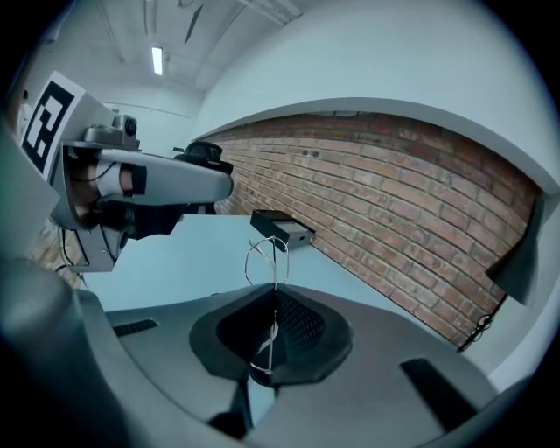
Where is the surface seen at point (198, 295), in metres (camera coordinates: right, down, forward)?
(-0.178, 0.162, 0.240)

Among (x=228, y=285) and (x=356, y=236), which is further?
(x=356, y=236)

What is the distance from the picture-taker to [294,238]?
0.52 metres

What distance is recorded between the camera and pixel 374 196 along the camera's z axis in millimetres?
447

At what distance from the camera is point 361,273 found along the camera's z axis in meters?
0.48

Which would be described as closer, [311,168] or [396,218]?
[396,218]

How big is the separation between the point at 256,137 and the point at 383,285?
1270 mm

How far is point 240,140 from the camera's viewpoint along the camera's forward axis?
1.20 m

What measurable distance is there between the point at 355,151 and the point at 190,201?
631 millimetres

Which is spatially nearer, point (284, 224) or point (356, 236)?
point (356, 236)

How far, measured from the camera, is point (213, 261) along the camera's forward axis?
0.35m

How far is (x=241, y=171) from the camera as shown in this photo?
3.800 feet

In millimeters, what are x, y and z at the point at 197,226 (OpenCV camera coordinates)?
(-327, 18, 475)

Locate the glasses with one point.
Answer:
(265, 260)

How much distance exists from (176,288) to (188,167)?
290 mm

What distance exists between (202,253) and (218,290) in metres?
0.14

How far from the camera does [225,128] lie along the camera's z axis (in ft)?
4.38

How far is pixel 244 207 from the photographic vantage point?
110.4cm
